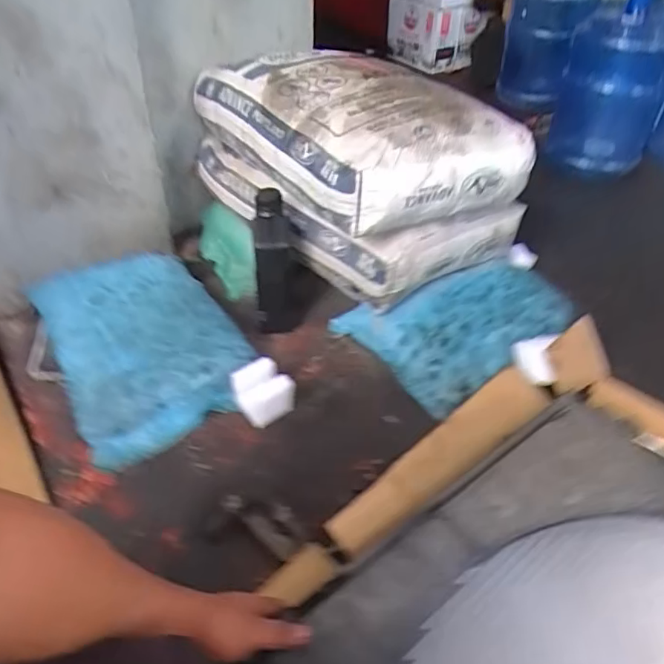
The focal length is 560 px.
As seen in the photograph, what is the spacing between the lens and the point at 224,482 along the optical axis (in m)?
0.75

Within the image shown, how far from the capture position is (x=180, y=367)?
84.2 cm

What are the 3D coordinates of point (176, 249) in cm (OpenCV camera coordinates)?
(-31.5, -16.6, 113.7)

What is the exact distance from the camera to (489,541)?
0.61 meters

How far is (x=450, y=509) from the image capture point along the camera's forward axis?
0.64 m

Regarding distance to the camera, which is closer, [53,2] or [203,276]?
[53,2]

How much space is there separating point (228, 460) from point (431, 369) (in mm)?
330

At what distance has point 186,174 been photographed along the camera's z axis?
1105 millimetres

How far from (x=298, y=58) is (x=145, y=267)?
46.4 cm

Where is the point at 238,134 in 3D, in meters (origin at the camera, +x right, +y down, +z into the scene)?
(-0.162, -0.339, 0.966)

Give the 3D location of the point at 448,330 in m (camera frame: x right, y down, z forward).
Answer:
(0.186, -0.003, 0.892)

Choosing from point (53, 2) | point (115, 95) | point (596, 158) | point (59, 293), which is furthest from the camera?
point (596, 158)

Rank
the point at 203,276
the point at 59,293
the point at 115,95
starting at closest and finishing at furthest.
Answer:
the point at 115,95 < the point at 59,293 < the point at 203,276

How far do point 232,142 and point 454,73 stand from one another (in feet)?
4.91

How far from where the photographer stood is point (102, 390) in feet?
2.69

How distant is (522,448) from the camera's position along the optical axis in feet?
2.33

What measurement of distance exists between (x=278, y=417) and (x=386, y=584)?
31.7 centimetres

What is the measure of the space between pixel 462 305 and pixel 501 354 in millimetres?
109

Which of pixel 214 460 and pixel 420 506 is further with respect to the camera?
pixel 214 460

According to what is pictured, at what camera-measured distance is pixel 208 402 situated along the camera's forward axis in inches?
33.63

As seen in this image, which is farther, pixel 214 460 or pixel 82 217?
pixel 82 217

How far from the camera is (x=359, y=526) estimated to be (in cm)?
66.8

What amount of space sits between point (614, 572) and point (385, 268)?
48.8 cm
